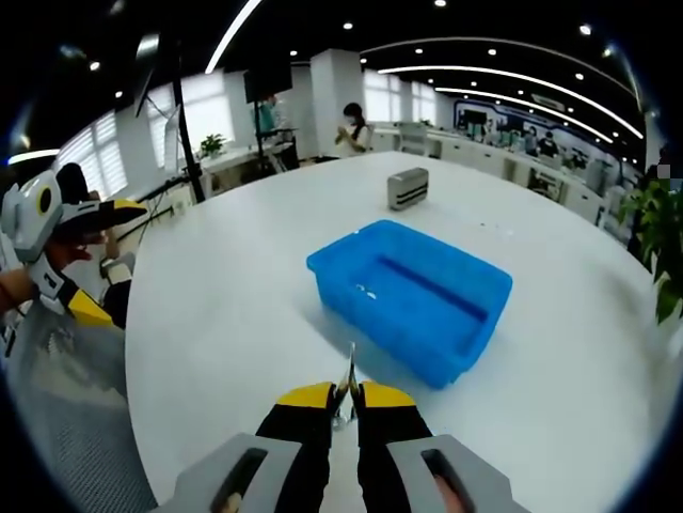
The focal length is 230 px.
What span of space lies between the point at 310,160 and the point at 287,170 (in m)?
2.153

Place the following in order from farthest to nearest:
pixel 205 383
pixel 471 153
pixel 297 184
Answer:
pixel 471 153 > pixel 297 184 > pixel 205 383

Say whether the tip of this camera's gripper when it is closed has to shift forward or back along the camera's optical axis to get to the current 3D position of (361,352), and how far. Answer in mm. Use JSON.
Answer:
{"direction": "forward", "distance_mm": 63}

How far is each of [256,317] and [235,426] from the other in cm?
11.7

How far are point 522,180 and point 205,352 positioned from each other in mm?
4915

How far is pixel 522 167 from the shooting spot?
2.868 m

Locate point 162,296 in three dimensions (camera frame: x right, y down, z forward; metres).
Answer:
(-0.268, 0.033, 0.255)

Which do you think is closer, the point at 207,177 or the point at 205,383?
the point at 205,383

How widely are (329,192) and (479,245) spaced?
35.6cm

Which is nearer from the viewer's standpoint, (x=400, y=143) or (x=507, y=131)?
(x=400, y=143)

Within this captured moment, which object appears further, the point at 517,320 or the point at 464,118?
the point at 464,118

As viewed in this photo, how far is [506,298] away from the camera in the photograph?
0.495 ft

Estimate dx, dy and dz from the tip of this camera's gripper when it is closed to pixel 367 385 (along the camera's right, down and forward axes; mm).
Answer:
(7, -9, -27)

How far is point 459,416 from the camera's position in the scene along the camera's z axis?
132 millimetres

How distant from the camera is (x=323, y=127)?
12.002 ft

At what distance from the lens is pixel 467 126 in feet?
13.008

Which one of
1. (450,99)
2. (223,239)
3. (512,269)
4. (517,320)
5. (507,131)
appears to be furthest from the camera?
(450,99)

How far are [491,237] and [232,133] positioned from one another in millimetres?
4593

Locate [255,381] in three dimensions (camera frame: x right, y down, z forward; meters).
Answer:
(-0.075, 0.091, 0.167)

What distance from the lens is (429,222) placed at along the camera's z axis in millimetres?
370

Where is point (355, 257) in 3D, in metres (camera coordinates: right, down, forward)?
(0.013, -0.019, 0.252)

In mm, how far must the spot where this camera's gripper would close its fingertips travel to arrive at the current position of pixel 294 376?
69

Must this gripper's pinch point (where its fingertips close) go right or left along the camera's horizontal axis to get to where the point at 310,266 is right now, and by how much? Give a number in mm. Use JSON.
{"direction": "left", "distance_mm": 35}

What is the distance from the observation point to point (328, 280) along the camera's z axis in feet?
0.642

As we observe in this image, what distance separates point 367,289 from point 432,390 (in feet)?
0.422

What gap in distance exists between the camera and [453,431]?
123 millimetres

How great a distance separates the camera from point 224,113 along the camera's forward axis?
298.6 centimetres
